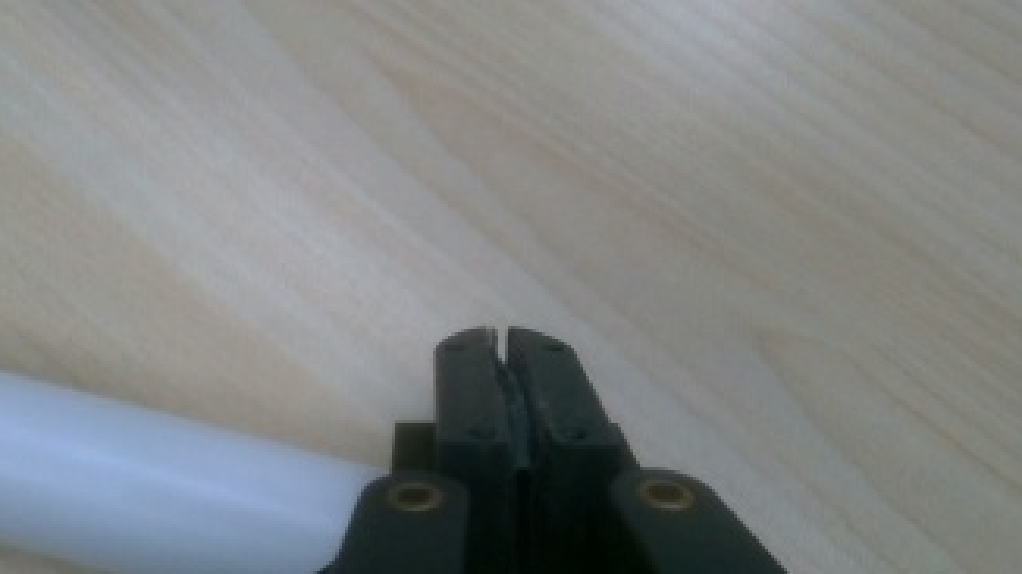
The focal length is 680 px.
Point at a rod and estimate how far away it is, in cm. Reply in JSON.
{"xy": [39, 459], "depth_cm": 10.4}
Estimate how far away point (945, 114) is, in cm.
16.1
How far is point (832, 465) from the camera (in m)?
0.133
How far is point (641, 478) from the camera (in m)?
0.073
